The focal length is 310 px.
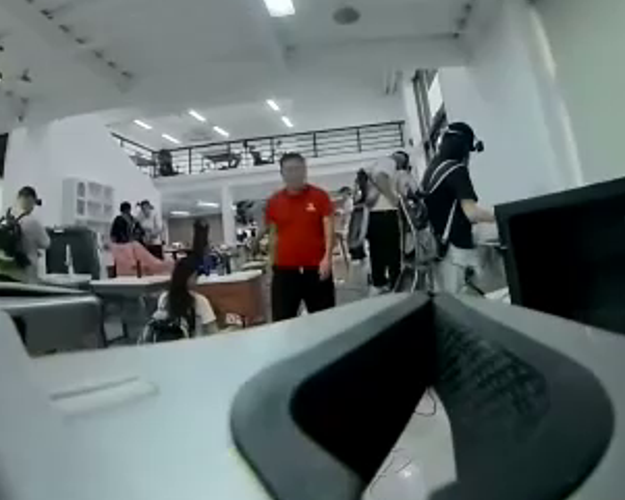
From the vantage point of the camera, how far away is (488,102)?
2.293m

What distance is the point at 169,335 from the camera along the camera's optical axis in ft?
7.517

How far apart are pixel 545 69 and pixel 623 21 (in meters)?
0.739

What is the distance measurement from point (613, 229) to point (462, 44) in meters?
3.008

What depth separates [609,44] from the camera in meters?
0.884

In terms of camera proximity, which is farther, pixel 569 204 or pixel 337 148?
pixel 337 148

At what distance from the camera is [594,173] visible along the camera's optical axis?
53.47 inches

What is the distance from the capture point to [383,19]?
228.7 centimetres

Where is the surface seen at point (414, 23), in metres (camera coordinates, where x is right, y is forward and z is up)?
(0.836, 2.319, 2.108)

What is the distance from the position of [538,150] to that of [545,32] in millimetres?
911

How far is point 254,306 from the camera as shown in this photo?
2.834 m

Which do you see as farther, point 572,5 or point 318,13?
point 318,13

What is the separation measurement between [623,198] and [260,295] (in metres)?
2.815

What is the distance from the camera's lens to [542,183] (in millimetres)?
1741

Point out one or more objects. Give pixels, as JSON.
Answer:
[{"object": "fridge", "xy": [605, 262]}]

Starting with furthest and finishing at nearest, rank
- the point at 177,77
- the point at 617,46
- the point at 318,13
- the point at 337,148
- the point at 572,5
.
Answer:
the point at 337,148, the point at 177,77, the point at 318,13, the point at 572,5, the point at 617,46

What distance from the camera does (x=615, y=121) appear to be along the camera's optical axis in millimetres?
1053

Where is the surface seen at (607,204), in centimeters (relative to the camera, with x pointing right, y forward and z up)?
(59.2, 45.6, 5.1)
